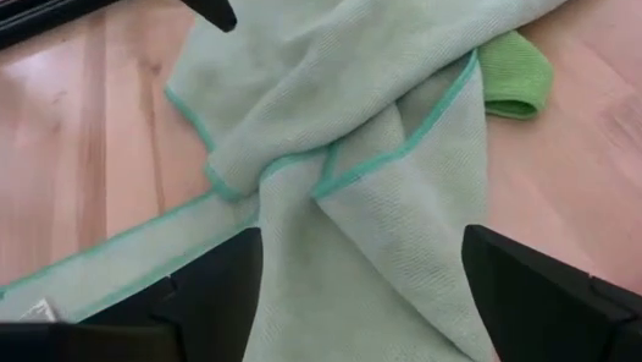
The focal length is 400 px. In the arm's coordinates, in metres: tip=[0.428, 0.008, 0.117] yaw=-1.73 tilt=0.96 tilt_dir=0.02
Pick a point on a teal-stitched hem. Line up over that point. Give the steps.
Teal-stitched hem: at (372, 164)
Where the gripper would land: (400, 331)
Offset right in the picture ≈ -0.002 m
Offset up in the picture ≈ 0.073 m
Picture right, in the arm's axes = (cos(yaw), sin(yaw)) = (cos(-1.73), sin(-1.73)) = (-0.159, -0.987)
Picture up, in the arm's axes = (-sin(yaw), cos(yaw)) = (0.987, -0.159)
Move = offset right × picture right + offset up × picture up = -0.002 × (-0.159, -0.987) + 0.073 × (0.987, -0.159) = (0.072, -0.010) m
New position = tip + move = (0.428, 0.008) + (0.072, -0.010) = (0.500, -0.002) m
Distance to move = √(0.072² + (-0.010)²) = 0.073 m
Lined up before the move (within 0.02 m)? 0.073 ≥ 0.02, so no
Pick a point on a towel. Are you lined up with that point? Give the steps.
Towel: at (328, 98)
Where the gripper would land: (400, 331)
Offset right in the picture ≈ -0.030 m
Offset up in the picture ≈ 0.143 m
Picture right, in the arm's axes = (cos(yaw), sin(yaw)) = (cos(-1.73), sin(-1.73)) = (-0.159, -0.987)
Picture up, in the arm's axes = (-sin(yaw), cos(yaw)) = (0.987, -0.159)
Move = offset right × picture right + offset up × picture up = -0.030 × (-0.159, -0.987) + 0.143 × (0.987, -0.159) = (0.146, 0.007) m
New position = tip + move = (0.428, 0.008) + (0.146, 0.007) = (0.574, 0.015) m
Distance to move = √(0.146² + 0.007²) = 0.146 m
Lined up (within 0.02 m)? 0.146 ≥ 0.02, so no
